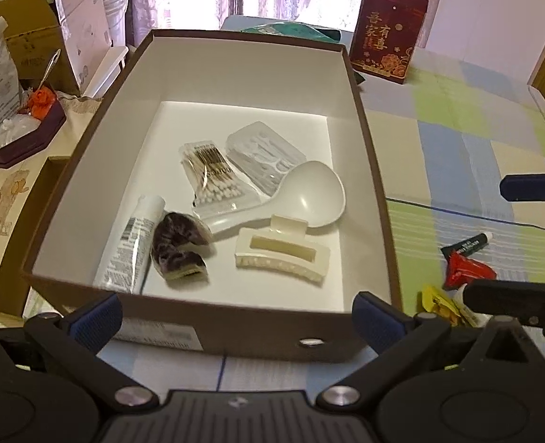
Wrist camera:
From where the picture was taken, the spot at pixel (364, 313) is about 12.0 centimetres away.
The distance from the camera to the dark scrunchie at (177, 248) is 32.0 centimetres.
Relative to the camera, the red wrapper at (469, 272) sits at a depth of 33.3 centimetres.
The distance separating the cream hair clip at (284, 255) and the red wrapper at (469, 272) is roughly 20.3 centimetres.
The red gift box at (388, 32) has a depth from the camera of 49.6 centimetres.
The range from the camera to the dark tray at (21, 149) is 72.3 centimetres.
The distance from the dark tray at (21, 149) to the white spoon at (303, 196) is 77.4 centimetres.
distance from the white tube at (129, 246) to the small black tube at (466, 244) is roughly 36.9 centimetres
